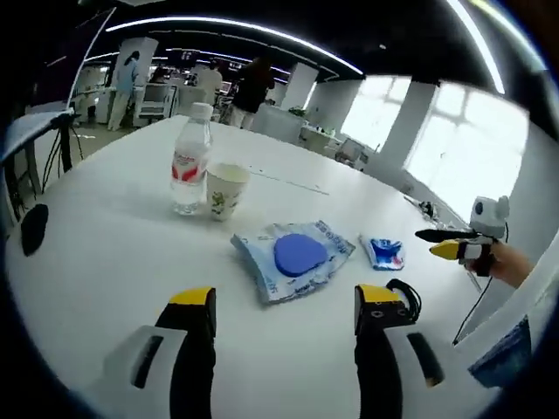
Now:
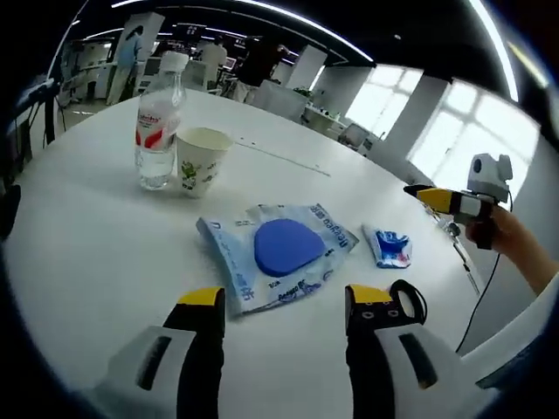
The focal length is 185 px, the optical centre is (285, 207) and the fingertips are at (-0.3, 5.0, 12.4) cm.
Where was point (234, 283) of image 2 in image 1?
[264, 280]
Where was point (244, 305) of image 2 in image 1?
[271, 296]
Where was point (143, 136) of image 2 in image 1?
[180, 172]
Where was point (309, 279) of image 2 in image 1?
[317, 278]
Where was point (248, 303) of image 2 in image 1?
[274, 295]
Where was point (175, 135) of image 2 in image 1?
[206, 171]
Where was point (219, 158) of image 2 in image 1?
[242, 188]
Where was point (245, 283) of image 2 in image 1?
[271, 280]
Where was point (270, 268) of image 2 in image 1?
[287, 270]
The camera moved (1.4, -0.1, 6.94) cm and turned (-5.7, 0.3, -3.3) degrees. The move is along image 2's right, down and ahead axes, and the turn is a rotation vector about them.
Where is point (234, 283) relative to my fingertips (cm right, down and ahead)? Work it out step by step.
Match in image 1: (264, 280)
Lens distortion: too large to triangulate
Depth by eye ≈ 14.9 cm
Right of the camera ≈ -4.5 cm
Down from the camera ≈ 6.7 cm
Offset = (right, down, depth) - fingertips = (-4.5, 6.7, 14.9) - (-0.3, 5.0, 12.4) = (-4.2, 1.7, 2.5) cm
Between the fingers? no
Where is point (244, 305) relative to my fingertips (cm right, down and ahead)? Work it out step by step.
Match in image 1: (271, 296)
Lens distortion: large, but it mostly cancels out here
Corrected for the turn = (271, 296) rotated by (5.7, -0.3, 3.3) degrees = (266, 273)
Parallax in y = 273 - 305 = -32 px
Pixels from centre = 273 - 207 = 66 px
Depth = (focal length · move down - pixels from centre · move ahead) / parallax = (185 · (-0.1) - 66 · 6.94) / (-32) = (-18.5 - 458.04) / (-32) = -476.54 / (-32) = 14.9 cm
Right of the camera ≈ -3.8 cm
Down from the camera ≈ 8.9 cm
Offset = (right, down, depth) - fingertips = (-3.8, 8.9, 14.9) - (-0.3, 5.0, 12.4) = (-3.5, 3.9, 2.5) cm
Between the fingers? no
